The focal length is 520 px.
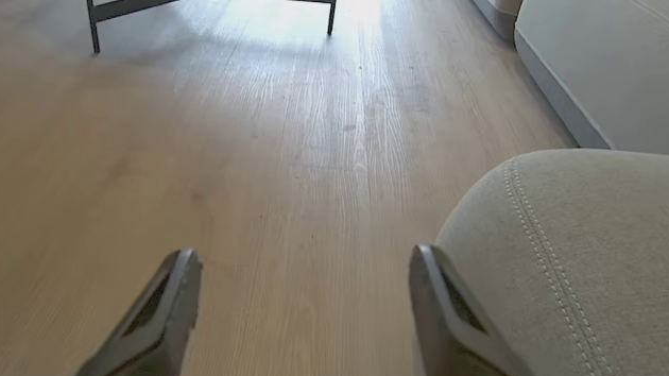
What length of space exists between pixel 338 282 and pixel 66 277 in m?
0.386

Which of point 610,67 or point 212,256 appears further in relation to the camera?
point 610,67

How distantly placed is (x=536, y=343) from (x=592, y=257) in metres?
0.067

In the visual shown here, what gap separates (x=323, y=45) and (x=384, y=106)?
40.3 centimetres

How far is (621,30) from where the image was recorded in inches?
39.16

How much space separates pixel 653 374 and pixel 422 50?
4.607ft

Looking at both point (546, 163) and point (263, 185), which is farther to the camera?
point (263, 185)

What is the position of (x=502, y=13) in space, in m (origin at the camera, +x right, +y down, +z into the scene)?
(0.519, -0.542, 1.663)

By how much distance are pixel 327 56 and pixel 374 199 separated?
653 millimetres

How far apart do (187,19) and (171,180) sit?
86.4 centimetres

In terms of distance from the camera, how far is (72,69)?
1254 millimetres

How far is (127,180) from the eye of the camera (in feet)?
3.022

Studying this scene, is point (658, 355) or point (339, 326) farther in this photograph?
point (339, 326)

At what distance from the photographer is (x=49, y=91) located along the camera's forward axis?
1.151 m

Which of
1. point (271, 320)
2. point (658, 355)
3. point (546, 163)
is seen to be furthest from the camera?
point (271, 320)

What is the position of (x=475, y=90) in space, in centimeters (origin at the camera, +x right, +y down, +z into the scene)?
(35.9, -24.9, 138.1)

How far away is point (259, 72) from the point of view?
134.3 centimetres

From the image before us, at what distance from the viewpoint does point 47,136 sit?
1.003 m

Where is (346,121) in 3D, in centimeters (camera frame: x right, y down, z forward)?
(2.5, -14.8, 118.5)

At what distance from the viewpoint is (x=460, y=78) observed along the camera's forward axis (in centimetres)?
144.4

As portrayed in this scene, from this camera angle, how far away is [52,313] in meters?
0.667

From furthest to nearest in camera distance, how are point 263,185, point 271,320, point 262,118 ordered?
point 262,118 → point 263,185 → point 271,320

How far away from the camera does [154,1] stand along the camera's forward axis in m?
1.446
